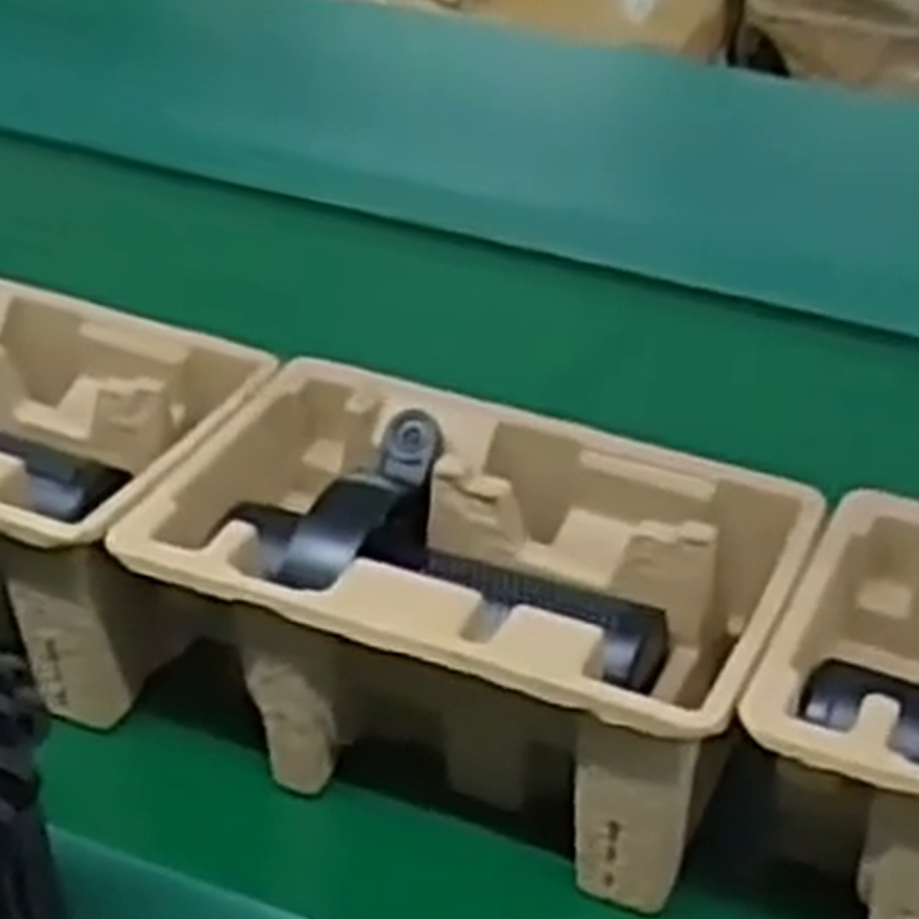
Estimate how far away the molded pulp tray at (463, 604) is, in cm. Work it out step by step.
Endpoints: (111, 526), (730, 741)
Real span: about 24.8 cm
Span in pixels = sqrt((730 - 111)^2 + (741 - 526)^2) = 655 px
Focal length: about 1610 px
Distance = focal length * real span / span in pixels = 1610 * 24.8 / 655 = 61.0 cm
